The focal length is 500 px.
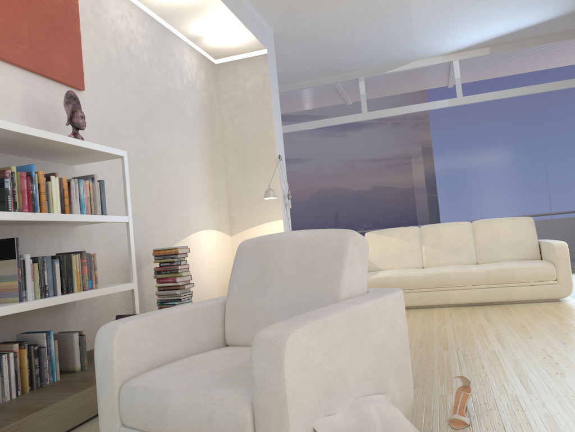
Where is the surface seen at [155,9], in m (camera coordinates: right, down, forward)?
(-1.32, -2.06, 4.96)

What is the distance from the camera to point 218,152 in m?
6.24

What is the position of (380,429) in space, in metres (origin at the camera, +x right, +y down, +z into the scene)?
(0.30, 0.68, 1.58)

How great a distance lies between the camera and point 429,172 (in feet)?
26.8

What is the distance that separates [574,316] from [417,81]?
6079mm

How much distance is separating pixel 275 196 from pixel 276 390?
4.22 metres

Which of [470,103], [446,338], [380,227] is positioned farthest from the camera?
[380,227]

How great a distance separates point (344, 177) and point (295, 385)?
41.8ft

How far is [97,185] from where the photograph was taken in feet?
10.8

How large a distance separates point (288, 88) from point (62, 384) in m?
7.04

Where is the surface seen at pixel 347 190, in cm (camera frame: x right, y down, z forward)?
(169, -71, 1393)

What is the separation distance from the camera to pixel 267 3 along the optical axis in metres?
5.78

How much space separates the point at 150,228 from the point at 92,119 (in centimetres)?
111

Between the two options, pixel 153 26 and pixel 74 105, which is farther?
pixel 153 26

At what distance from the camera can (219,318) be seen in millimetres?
2243

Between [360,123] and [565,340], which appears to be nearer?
[565,340]

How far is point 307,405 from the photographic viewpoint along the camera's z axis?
55.3 inches

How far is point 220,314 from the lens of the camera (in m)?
2.25

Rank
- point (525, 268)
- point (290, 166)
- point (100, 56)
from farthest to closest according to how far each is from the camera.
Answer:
point (290, 166)
point (525, 268)
point (100, 56)

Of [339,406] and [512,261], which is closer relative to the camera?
[339,406]

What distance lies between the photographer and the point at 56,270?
2835mm

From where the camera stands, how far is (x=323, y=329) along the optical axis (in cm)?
151

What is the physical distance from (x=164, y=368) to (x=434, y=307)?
12.4ft
